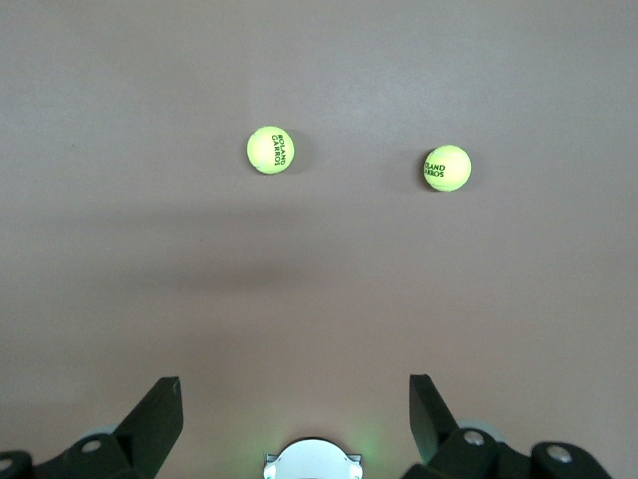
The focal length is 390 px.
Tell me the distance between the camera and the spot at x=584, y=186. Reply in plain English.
About 0.613 meters from the camera.

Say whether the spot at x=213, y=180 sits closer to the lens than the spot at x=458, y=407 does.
yep

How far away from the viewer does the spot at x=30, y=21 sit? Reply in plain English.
Approximately 0.565 meters.

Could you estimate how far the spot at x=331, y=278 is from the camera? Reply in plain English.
0.655 meters.

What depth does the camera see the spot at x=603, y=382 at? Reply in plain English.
0.696 meters from the camera.

